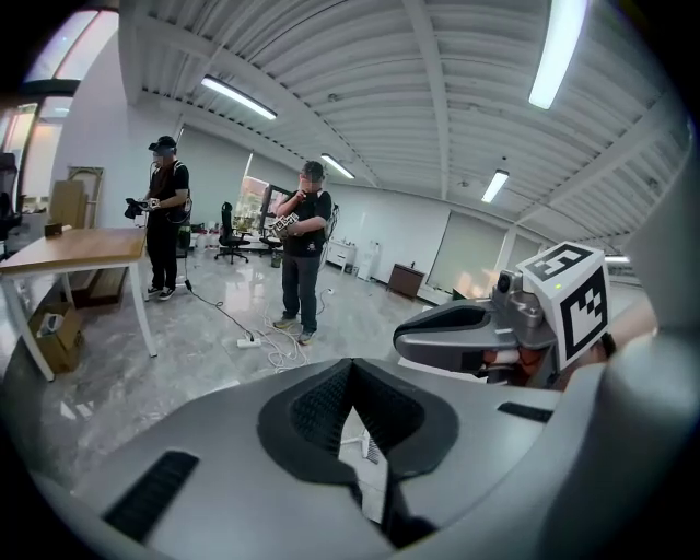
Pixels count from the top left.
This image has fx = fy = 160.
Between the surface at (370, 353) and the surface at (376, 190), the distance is 15.4 feet.
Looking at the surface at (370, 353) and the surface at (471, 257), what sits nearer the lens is the surface at (370, 353).
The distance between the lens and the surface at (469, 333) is 0.4 feet.
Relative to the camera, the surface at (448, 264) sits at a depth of 13.6 feet.
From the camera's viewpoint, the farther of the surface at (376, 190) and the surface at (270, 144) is the surface at (376, 190).
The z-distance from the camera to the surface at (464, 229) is 12.8 feet.
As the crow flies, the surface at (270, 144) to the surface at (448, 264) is 18.7 feet.
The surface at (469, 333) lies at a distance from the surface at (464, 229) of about 16.5 feet.
